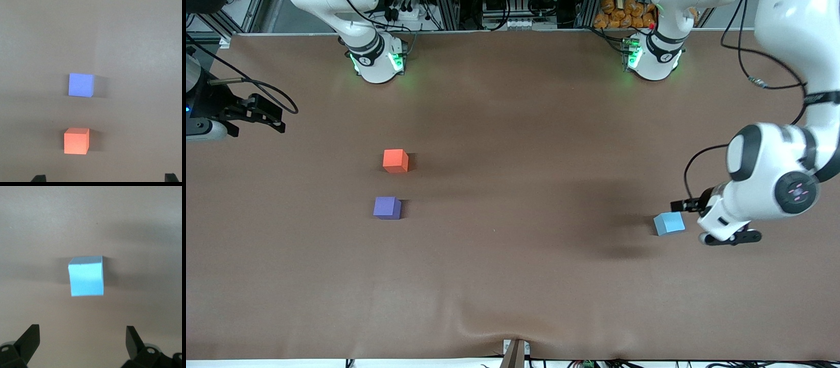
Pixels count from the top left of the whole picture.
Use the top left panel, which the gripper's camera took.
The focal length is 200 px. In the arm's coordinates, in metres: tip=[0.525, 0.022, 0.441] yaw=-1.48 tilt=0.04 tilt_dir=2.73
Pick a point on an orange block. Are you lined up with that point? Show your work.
Orange block: pixel (76, 140)
Going straight down, the gripper lands at: (116, 102)
Offset right in the picture ≈ -0.112 m
Offset up in the picture ≈ -0.098 m
Picture right, in the arm's axes = (cos(yaw), sin(yaw)) = (cos(-1.48), sin(-1.48)) = (0.091, -0.996)
Picture up, in the arm's axes = (-sin(yaw), cos(yaw)) = (0.996, 0.091)
Move = offset right × picture right + offset up × picture up = -0.112 × (0.091, -0.996) + (-0.098) × (0.996, 0.091) = (-0.108, 0.103) m
New position = tip + move = (0.525, 0.022) + (-0.108, 0.103) = (0.417, 0.125) m
Length of the move = √((-0.108)² + 0.103²) = 0.149 m
Lined up (within 0.02 m)? 0.149 ≥ 0.02, so no
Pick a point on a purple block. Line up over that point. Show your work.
Purple block: pixel (81, 85)
Going straight down, the gripper lands at: (116, 102)
Offset right in the picture ≈ -0.090 m
Offset up in the picture ≈ 0.057 m
Picture right, in the arm's axes = (cos(yaw), sin(yaw)) = (cos(-1.48), sin(-1.48)) = (0.091, -0.996)
Picture up, in the arm's axes = (-sin(yaw), cos(yaw)) = (0.996, 0.091)
Move = offset right × picture right + offset up × picture up = -0.090 × (0.091, -0.996) + 0.057 × (0.996, 0.091) = (0.049, 0.095) m
New position = tip + move = (0.525, 0.022) + (0.049, 0.095) = (0.574, 0.117) m
Length of the move = √(0.049² + 0.095²) = 0.107 m
Lined up to begin with (within 0.02 m)? 0.107 ≥ 0.02, so no
